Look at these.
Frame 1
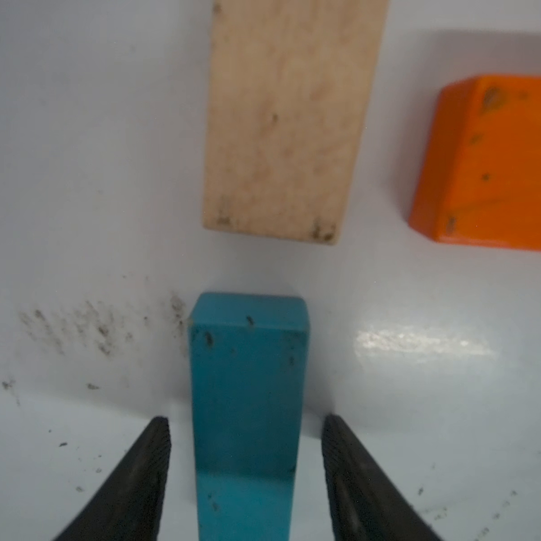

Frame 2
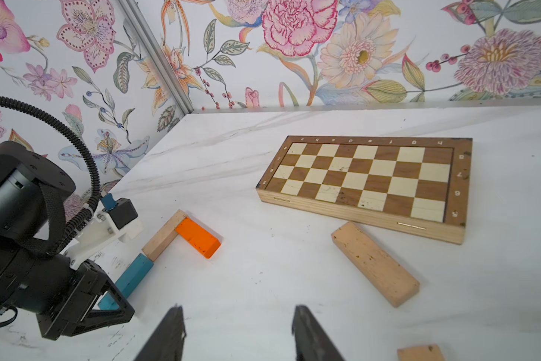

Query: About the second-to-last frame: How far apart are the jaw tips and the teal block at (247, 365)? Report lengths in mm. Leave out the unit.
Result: 34
